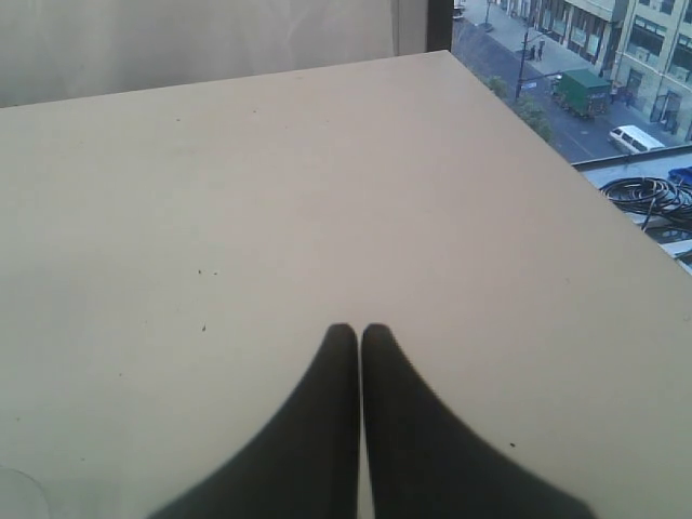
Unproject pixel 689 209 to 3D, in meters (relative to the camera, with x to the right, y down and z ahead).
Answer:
(1.095, -0.086, 1.711)

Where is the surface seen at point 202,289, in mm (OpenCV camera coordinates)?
(-105, 39, 394)

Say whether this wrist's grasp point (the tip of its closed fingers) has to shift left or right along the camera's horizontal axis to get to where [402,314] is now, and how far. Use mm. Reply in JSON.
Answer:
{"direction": "right", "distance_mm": 38}

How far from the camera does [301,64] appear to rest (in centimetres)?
79.2

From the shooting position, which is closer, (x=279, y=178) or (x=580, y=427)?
(x=580, y=427)

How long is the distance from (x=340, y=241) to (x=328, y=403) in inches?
13.79

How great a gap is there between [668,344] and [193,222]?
14.43 inches

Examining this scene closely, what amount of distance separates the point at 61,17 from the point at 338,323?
580mm

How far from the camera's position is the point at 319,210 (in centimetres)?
47.1

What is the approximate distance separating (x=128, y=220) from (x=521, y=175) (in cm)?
36.2

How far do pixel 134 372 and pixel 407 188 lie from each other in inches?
10.97

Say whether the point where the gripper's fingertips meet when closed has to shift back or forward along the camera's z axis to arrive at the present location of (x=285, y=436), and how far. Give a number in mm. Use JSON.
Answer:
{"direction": "back", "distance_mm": 45}

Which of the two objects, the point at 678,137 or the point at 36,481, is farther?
the point at 678,137

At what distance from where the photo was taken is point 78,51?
70.3cm

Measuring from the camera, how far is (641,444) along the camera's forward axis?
0.285m

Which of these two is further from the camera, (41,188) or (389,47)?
(389,47)

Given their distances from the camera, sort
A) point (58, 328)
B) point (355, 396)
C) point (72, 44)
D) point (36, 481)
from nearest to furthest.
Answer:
point (355, 396) < point (36, 481) < point (58, 328) < point (72, 44)

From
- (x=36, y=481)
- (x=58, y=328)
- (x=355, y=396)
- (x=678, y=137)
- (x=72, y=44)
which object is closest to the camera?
(x=355, y=396)

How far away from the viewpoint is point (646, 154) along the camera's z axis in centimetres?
191.7

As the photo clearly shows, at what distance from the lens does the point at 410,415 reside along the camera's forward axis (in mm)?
80

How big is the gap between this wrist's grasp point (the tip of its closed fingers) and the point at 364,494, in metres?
0.174

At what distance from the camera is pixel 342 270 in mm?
405

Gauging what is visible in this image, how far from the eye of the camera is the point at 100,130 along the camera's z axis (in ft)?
2.009

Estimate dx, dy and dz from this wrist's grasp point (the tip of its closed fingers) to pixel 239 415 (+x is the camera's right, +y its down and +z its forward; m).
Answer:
(-0.062, 0.070, 0.188)

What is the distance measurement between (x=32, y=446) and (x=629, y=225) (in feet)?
1.465

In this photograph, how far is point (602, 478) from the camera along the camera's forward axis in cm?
27.2

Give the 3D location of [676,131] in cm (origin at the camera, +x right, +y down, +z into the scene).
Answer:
(115.4, -36.5, 187.3)
